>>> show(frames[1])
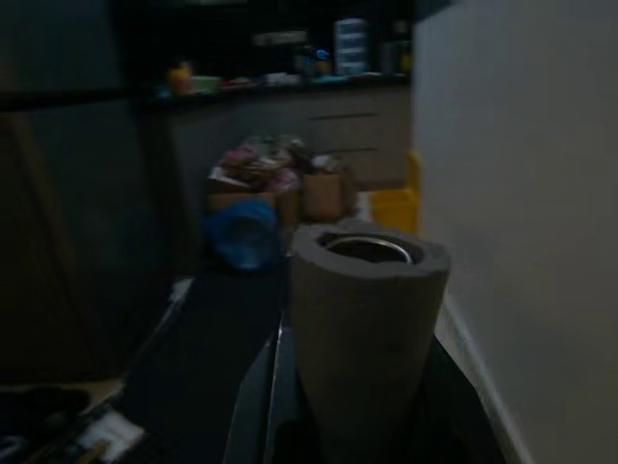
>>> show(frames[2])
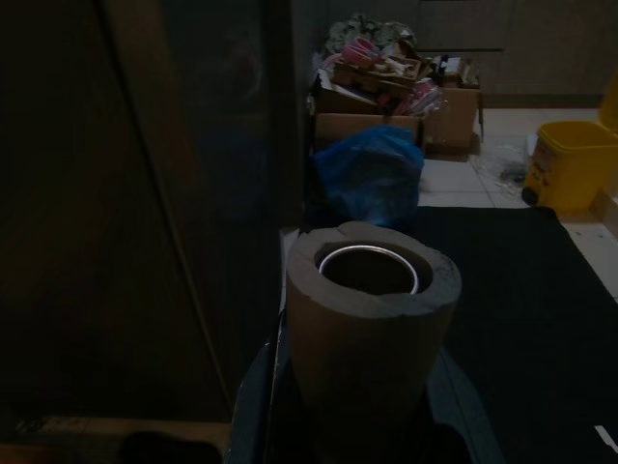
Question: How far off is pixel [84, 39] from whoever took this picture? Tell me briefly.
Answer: Depth: 39.4 cm.

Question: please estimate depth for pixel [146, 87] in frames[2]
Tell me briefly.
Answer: 41.8 cm from the camera.

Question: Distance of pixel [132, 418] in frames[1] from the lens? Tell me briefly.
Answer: Depth: 109.6 cm.

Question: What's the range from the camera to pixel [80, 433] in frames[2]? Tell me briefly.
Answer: It's roughly 85.9 cm from the lens.

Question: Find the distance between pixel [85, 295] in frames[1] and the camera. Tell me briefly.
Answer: 113.0 cm from the camera.

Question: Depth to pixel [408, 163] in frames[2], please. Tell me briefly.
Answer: Close to 127.9 cm.

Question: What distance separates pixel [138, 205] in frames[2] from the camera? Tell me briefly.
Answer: About 50.7 cm.

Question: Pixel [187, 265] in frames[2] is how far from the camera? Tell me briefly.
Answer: 56.5 cm or so.

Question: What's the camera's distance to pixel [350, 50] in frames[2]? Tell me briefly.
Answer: It's about 139.2 cm away.

